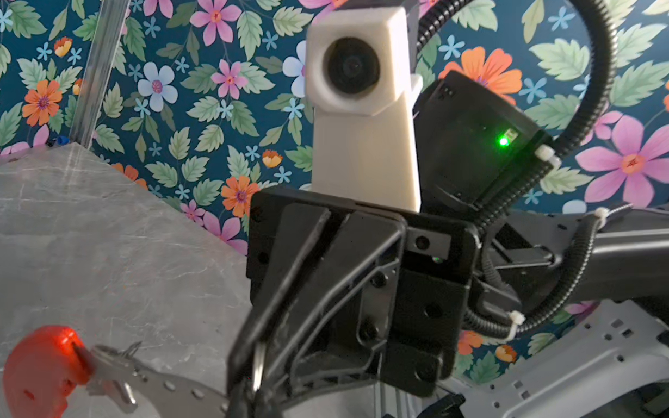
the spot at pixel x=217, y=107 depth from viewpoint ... 0.676 m
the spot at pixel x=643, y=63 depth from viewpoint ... 0.616 m
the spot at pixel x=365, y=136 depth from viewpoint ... 0.162 m
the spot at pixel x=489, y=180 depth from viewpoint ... 0.219 m
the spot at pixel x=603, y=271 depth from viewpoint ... 0.293 m
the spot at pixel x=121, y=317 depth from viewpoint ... 0.438 m
